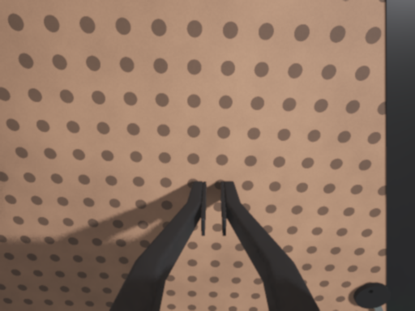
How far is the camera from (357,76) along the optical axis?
125mm

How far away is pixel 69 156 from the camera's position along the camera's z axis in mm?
146

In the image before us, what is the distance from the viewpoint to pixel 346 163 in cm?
14.5

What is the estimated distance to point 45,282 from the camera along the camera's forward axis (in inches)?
7.61

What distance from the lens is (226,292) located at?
0.195 meters

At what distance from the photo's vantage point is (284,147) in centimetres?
14.2

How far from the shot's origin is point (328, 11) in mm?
113

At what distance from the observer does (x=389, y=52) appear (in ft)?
0.390

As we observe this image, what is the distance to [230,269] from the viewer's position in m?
0.185
